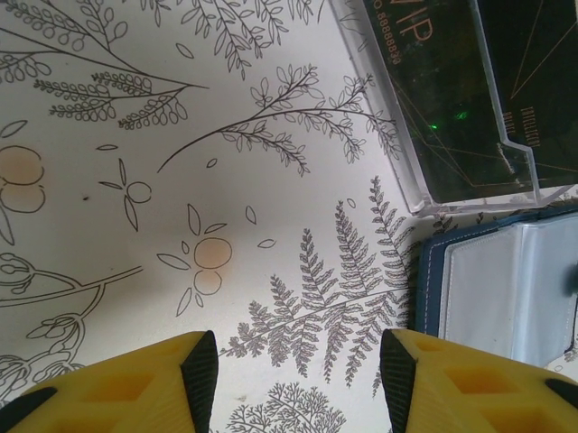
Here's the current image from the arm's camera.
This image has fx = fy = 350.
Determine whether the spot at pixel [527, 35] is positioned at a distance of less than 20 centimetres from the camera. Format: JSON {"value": true}
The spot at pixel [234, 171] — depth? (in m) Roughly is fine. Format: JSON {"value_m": 0.12}
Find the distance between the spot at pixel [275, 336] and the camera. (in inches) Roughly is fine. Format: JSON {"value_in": 5}
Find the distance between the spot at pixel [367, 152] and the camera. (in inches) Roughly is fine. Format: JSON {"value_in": 6}
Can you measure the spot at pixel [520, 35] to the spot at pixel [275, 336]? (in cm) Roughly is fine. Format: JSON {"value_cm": 13}
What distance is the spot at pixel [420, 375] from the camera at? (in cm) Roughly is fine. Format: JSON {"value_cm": 7}
